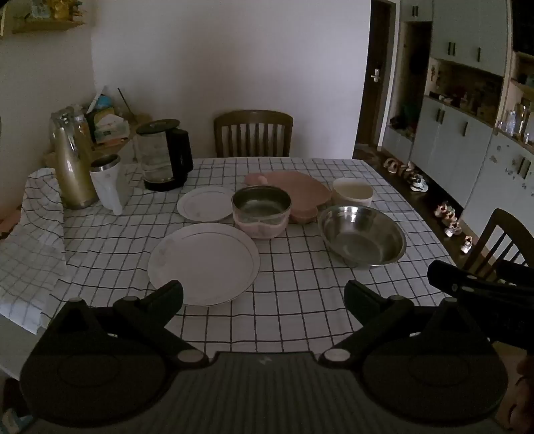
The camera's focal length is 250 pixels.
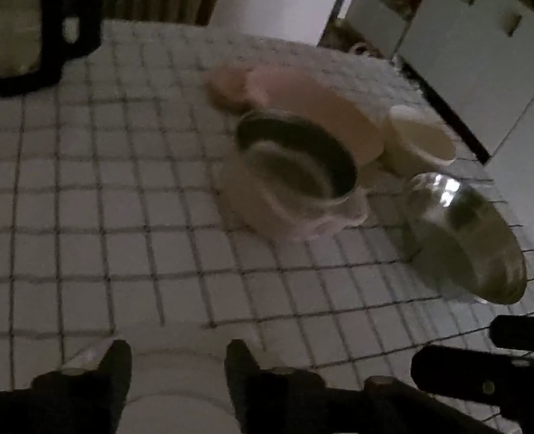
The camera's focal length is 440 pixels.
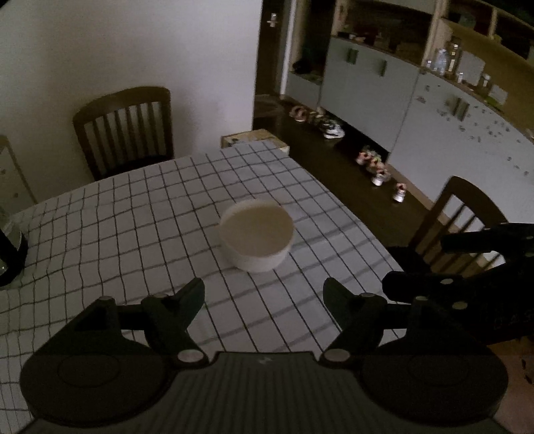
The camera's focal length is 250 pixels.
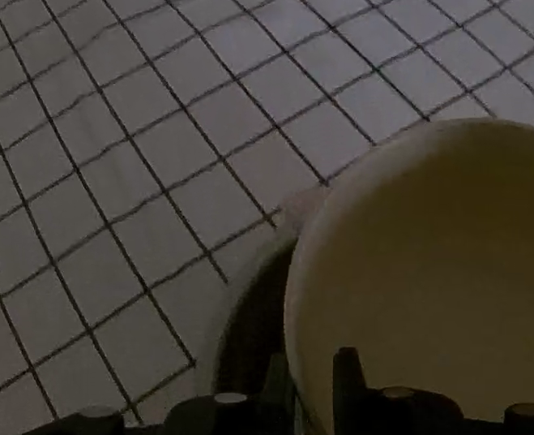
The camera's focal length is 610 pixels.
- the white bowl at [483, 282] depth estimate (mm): 184
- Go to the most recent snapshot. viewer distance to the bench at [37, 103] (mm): 385
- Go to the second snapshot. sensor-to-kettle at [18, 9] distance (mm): 369
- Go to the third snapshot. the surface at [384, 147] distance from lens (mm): 1911
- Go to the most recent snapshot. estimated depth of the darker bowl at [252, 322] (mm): 257
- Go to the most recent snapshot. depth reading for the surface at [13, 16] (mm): 430
